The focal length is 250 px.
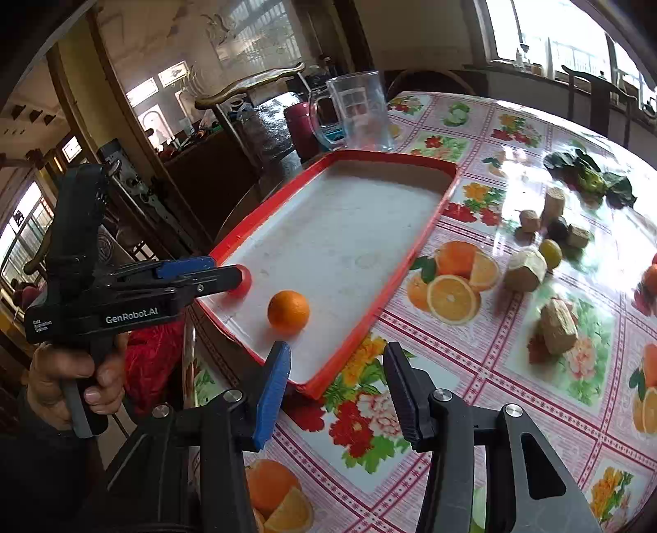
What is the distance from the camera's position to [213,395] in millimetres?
188

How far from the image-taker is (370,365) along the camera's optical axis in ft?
0.57

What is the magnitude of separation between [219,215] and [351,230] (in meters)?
1.14

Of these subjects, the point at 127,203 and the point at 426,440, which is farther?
the point at 127,203

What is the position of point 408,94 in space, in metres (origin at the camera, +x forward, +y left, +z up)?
(0.443, -0.168, 0.431)

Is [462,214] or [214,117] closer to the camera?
[462,214]

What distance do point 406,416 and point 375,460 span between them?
0.277ft

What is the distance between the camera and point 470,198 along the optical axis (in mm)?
261

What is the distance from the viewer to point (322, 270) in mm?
245

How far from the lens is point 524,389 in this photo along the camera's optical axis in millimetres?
125

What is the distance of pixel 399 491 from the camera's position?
0.11m

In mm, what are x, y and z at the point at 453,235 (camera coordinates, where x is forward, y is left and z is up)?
(230, -119, 46)

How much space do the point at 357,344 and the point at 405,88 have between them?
6.355 feet

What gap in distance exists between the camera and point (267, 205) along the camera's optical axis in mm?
314

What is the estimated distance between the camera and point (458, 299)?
186 mm

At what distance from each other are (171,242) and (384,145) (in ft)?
3.68

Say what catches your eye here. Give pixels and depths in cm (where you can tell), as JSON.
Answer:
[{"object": "orange", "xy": [288, 312], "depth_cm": 18.7}, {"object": "tray", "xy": [427, 230], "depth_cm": 20.8}, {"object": "tomato", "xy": [245, 283]}]

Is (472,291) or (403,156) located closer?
(472,291)
